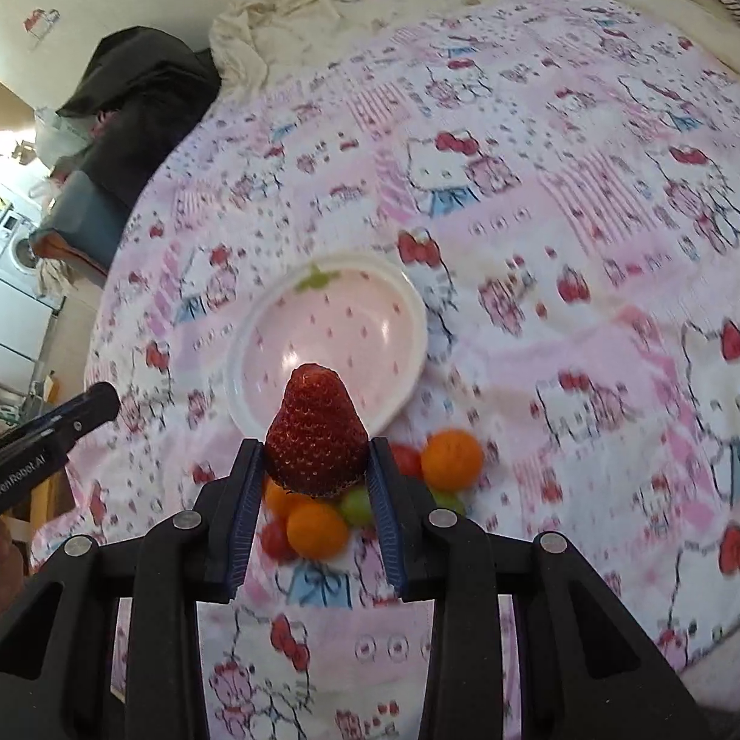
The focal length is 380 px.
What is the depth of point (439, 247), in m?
0.307
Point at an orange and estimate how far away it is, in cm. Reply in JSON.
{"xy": [452, 459], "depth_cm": 22.1}
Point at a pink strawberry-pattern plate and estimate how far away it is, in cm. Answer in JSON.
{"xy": [348, 313], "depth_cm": 35.8}
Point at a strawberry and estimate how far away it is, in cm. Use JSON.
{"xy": [318, 448], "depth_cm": 11.1}
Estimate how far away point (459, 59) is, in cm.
41.0
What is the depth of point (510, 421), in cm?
22.9
